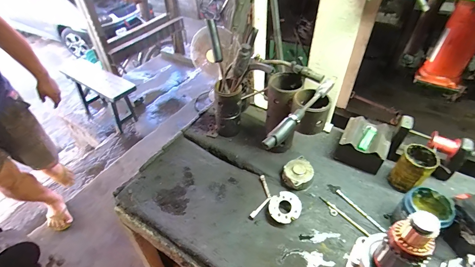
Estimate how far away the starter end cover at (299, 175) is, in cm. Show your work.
Opposite edges: (301, 155), (301, 190)
Physical size ≈ 9.4 cm
Size in pixels = 190 − 155 = 35 px
Focal length ≈ 270 px
Depth = focal length × physical size / size in pixels = 270 × 9.4 / 35 = 72.5 cm
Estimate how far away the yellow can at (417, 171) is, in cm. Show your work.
Opposite edges: (428, 147), (399, 191)
Physical size ≈ 13.6 cm
Size in pixels = √((428 − 399)² + (191 − 147)²) = 53 px
Depth = focal length × physical size / size in pixels = 270 × 13.6 / 53 = 69.3 cm
